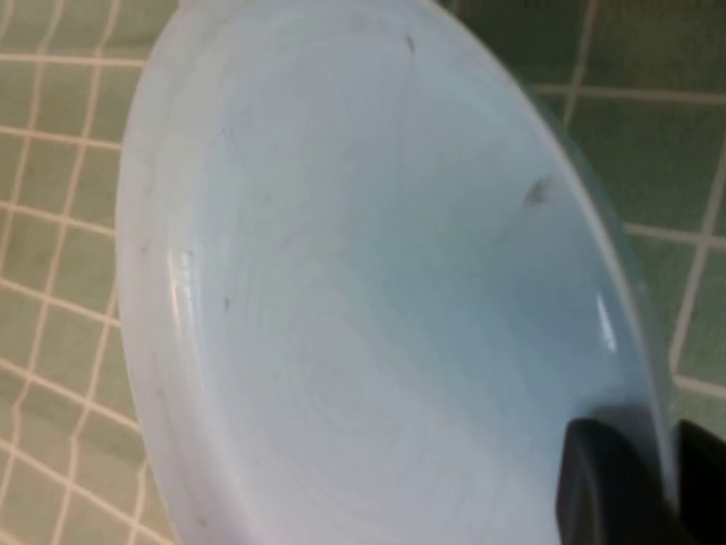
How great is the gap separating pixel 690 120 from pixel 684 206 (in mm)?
27

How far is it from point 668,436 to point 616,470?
0.68 inches

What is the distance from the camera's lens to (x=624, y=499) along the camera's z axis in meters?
0.087

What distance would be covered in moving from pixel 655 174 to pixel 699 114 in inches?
0.87

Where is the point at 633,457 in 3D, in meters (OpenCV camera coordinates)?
(0.040, 0.025, 0.098)

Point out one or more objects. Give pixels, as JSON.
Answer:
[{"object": "plate", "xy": [376, 283]}]

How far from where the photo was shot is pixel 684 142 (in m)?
0.220

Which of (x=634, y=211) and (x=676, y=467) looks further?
(x=634, y=211)

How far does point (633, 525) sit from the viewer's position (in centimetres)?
8.1

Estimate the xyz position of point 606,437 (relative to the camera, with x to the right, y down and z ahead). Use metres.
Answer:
(0.038, 0.024, 0.105)

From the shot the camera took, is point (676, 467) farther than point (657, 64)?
No

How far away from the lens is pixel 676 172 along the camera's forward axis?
0.725 ft

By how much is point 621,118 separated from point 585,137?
0.040 feet

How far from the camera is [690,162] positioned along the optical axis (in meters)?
0.219

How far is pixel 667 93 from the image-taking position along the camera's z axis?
8.76 inches

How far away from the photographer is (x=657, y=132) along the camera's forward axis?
224 mm

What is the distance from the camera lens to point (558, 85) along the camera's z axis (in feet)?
0.787
